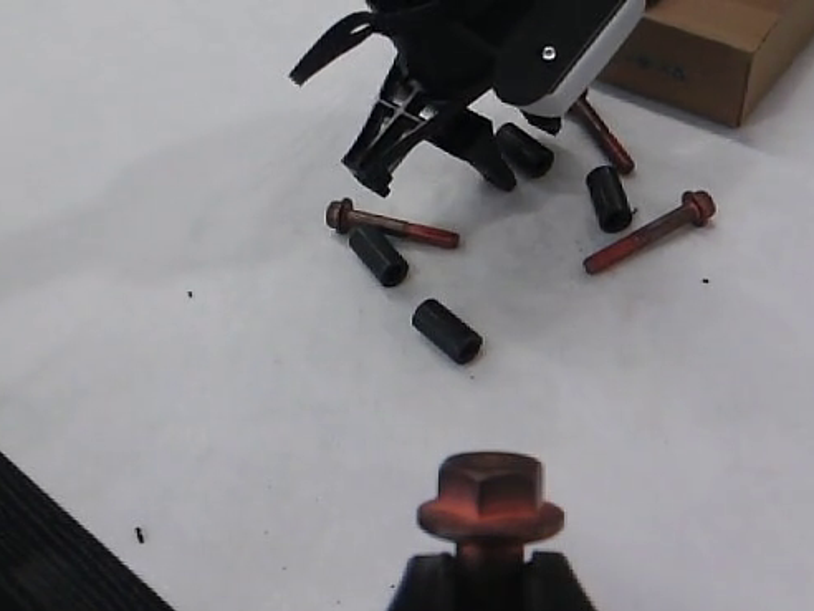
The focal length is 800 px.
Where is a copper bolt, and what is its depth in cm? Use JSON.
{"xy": [339, 216], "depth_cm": 44.2}
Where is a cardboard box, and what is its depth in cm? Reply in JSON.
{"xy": [708, 58], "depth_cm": 43.3}
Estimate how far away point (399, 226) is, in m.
0.438
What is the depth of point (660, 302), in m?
0.401
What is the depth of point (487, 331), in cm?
40.4
